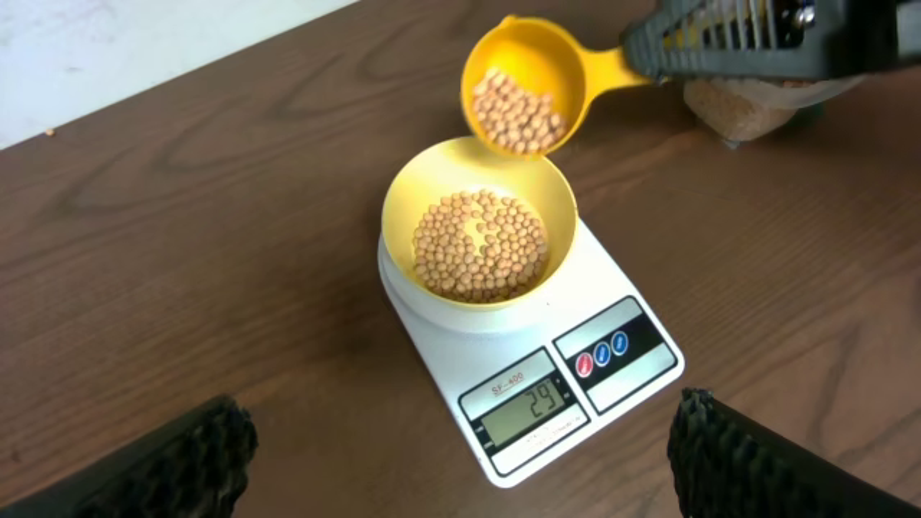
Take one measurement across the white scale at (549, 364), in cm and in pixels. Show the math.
True size ≈ 15.0 cm
Edge pixels: (431, 373), (611, 260)
Apparent size = √((611 - 431)² + (373 - 260)²) = 213 px
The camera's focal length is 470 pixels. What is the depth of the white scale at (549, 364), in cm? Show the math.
Depth = focal length · true size / apparent size = 470 · 15.0 / 213 = 33.1 cm
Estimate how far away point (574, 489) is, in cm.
28.8
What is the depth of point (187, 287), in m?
0.361
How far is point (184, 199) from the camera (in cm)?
39.8
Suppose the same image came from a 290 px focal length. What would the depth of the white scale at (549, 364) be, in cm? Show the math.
Depth = focal length · true size / apparent size = 290 · 15.0 / 213 = 20.4 cm
